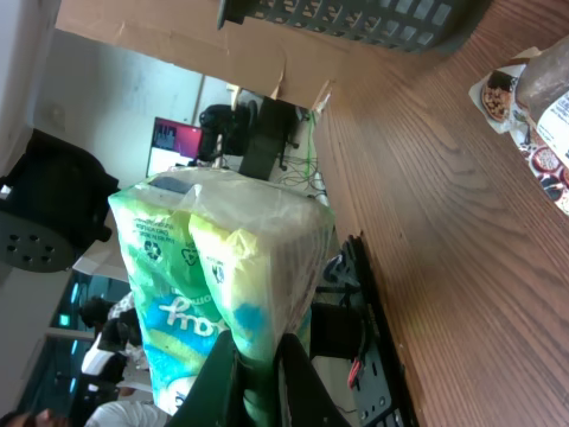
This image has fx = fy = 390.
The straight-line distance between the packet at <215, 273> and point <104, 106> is 500cm.
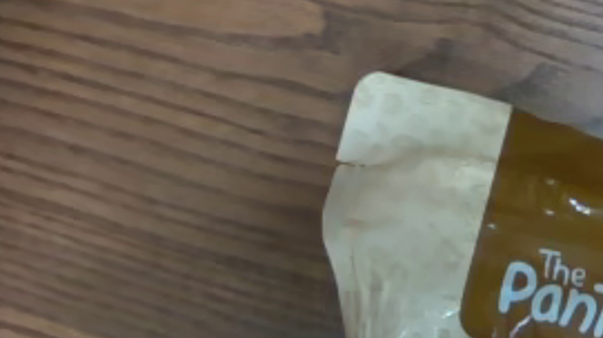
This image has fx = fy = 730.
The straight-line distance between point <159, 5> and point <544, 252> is 14cm.
